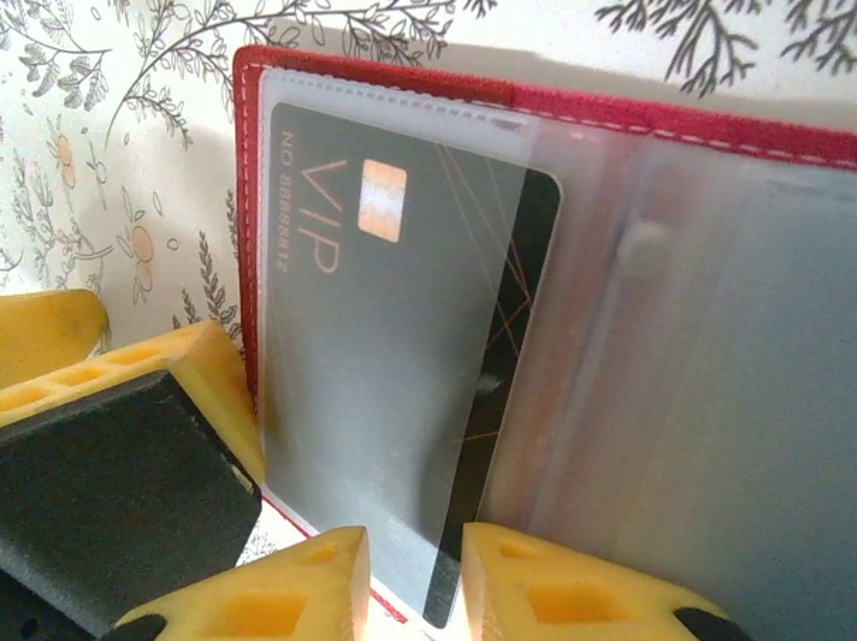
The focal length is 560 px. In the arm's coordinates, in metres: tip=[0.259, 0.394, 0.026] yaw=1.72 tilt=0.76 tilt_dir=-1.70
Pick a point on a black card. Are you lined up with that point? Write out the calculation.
Black card: at (377, 354)
Going straight down, the gripper lands at: (440, 532)
Gap right in the picture: about -0.013 m
Gap up in the picture: about 0.031 m
Picture right, in the arm's axes = (cos(yaw), sin(yaw)) = (cos(1.72), sin(1.72)) = (-0.149, 0.989)
Picture up, in the arm's axes = (-sin(yaw), cos(yaw)) = (-0.989, -0.149)
Move = gap right * picture right + gap up * picture up = -0.013 * (-0.149, 0.989) + 0.031 * (-0.989, -0.149) = (-0.029, -0.017) m
New position = tip + move = (0.259, 0.394) + (-0.029, -0.017) = (0.230, 0.377) m
Length of the move = sqrt((-0.029)^2 + (-0.017)^2) = 0.034 m
Lined up (within 0.02 m)? 0.034 >= 0.02, so no
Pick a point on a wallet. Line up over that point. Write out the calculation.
Wallet: at (247, 212)
Going straight down, the gripper lands at: (440, 532)
Gap right in the picture: about -0.050 m
Gap up in the picture: about 0.055 m
Picture right, in the arm's axes = (cos(yaw), sin(yaw)) = (cos(1.72), sin(1.72)) = (-0.149, 0.989)
Picture up, in the arm's axes = (-sin(yaw), cos(yaw)) = (-0.989, -0.149)
Move = gap right * picture right + gap up * picture up = -0.050 * (-0.149, 0.989) + 0.055 * (-0.989, -0.149) = (-0.047, -0.058) m
New position = tip + move = (0.259, 0.394) + (-0.047, -0.058) = (0.212, 0.336) m
Length of the move = sqrt((-0.047)^2 + (-0.058)^2) = 0.075 m
Lined up before moving (within 0.02 m)? 0.075 >= 0.02, so no
